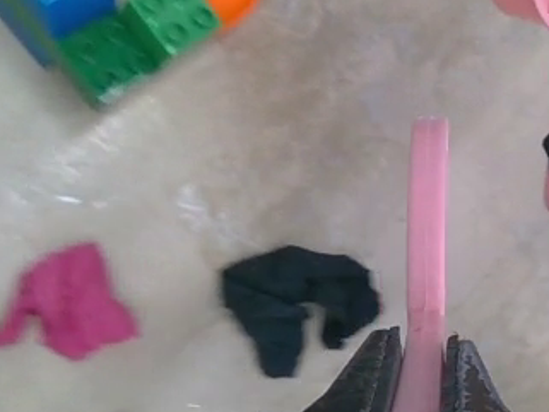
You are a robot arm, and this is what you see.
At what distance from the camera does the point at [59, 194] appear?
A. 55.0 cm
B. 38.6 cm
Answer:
B.
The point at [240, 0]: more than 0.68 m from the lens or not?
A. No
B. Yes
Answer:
A.
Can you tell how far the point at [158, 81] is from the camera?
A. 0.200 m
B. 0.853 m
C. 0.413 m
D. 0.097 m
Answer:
C.
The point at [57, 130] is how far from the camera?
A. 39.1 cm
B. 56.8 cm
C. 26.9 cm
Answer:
A.
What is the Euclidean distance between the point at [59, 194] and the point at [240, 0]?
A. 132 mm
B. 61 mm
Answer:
A.
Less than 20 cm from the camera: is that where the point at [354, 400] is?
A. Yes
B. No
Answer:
A.
